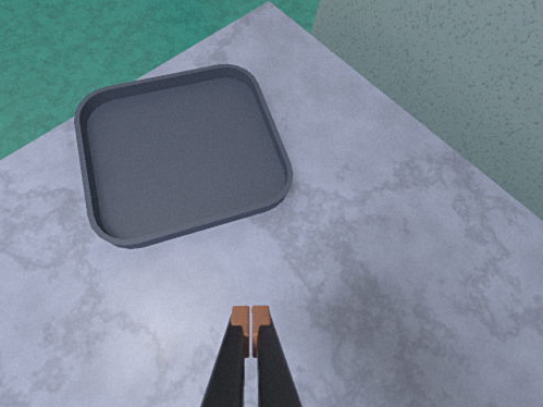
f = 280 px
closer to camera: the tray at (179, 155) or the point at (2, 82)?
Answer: the tray at (179, 155)
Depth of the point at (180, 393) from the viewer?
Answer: 30.1 cm
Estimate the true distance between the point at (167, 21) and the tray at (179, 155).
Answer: 182.1 cm
